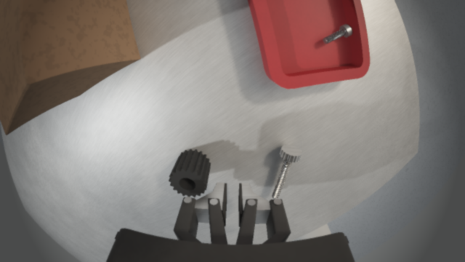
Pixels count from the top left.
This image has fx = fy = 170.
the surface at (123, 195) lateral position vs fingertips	11.2 cm left
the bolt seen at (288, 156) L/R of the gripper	right
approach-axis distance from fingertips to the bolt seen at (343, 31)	1.1 cm
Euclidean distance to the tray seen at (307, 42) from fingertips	10.4 cm
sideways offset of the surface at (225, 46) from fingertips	0.4 cm left
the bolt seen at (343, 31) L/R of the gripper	right
